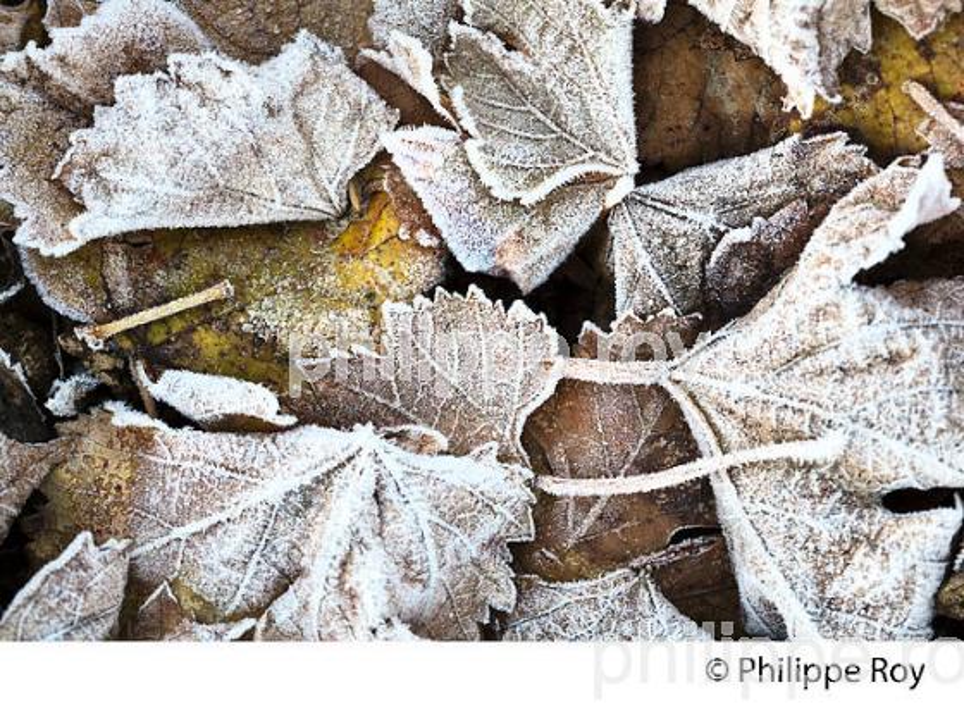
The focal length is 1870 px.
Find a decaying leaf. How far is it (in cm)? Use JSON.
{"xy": [307, 524], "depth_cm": 41.1}
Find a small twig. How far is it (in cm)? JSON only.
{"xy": [691, 470], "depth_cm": 41.8}
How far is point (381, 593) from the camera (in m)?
0.401
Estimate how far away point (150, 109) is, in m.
0.419
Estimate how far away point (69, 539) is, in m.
0.417
